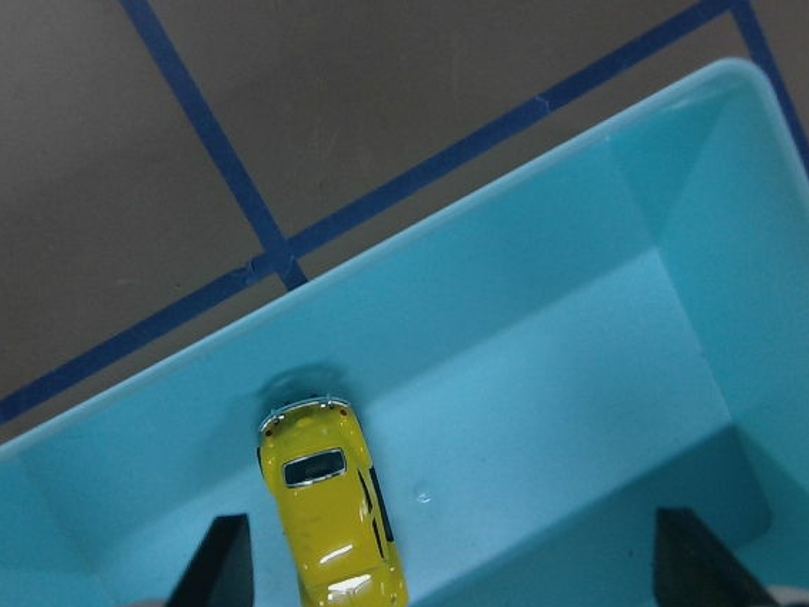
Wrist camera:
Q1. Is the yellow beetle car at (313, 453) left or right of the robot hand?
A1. Left.

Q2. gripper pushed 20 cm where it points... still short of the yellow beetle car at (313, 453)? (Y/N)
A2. N.

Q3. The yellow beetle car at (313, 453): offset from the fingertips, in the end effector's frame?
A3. Left 4.8 cm, down 2.4 cm, forward 11.3 cm.

